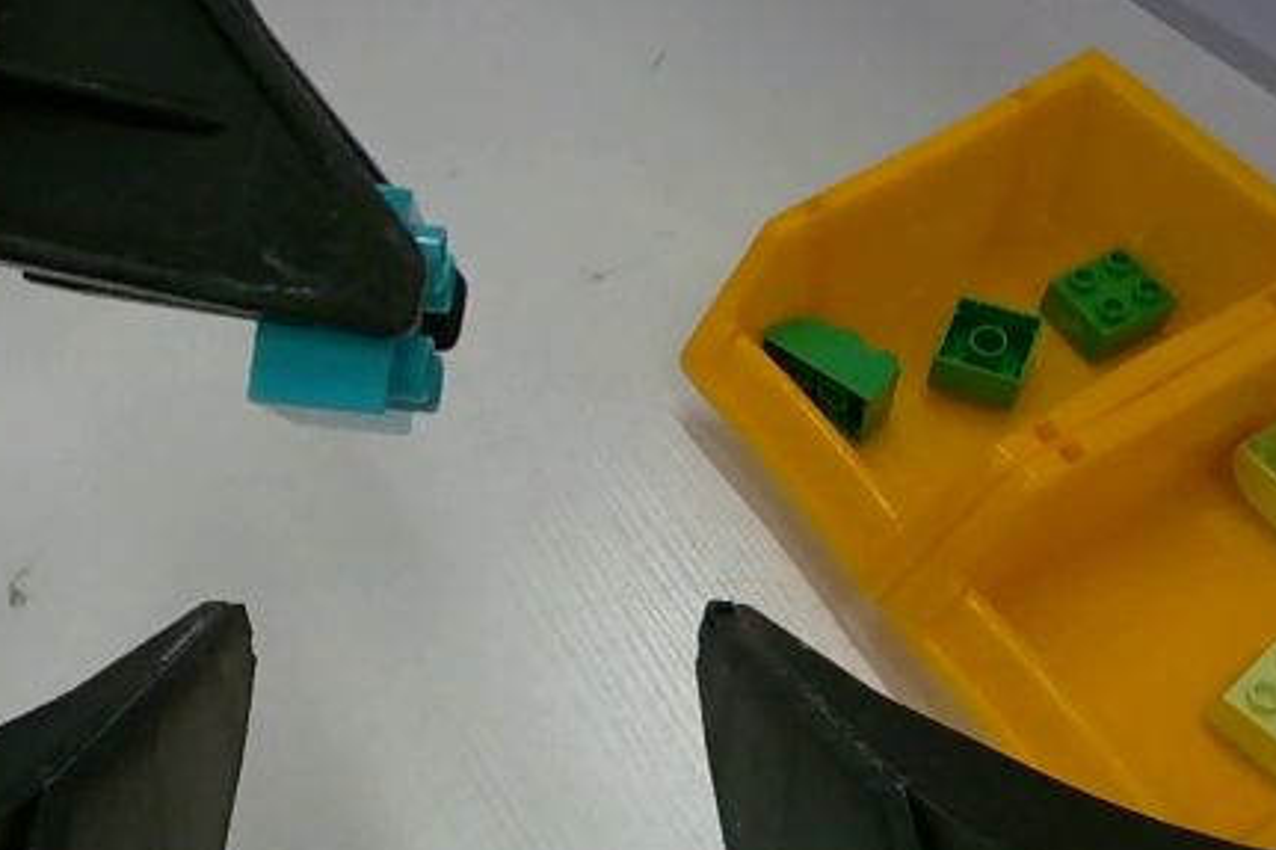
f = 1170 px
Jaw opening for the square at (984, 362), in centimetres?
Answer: roughly 3.0 centimeters
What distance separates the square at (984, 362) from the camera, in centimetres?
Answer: Roughly 42.2 centimeters from the viewpoint.
